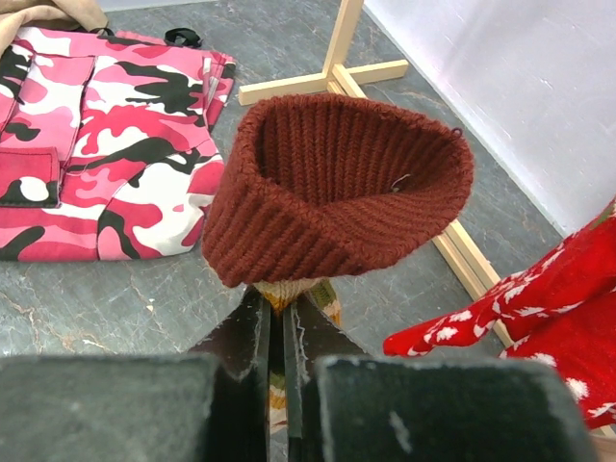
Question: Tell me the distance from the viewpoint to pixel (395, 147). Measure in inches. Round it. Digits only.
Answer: 4

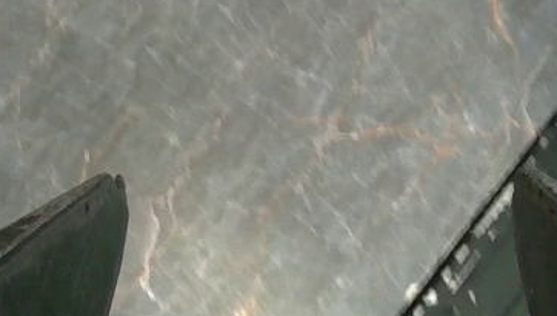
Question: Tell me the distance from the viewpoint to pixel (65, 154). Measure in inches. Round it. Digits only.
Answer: 12

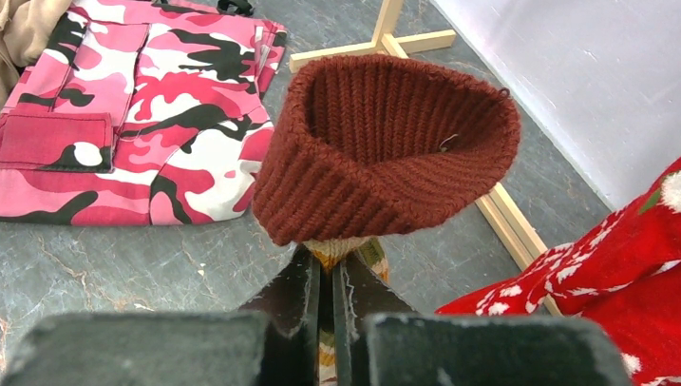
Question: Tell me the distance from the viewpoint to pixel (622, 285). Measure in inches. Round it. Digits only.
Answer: 7

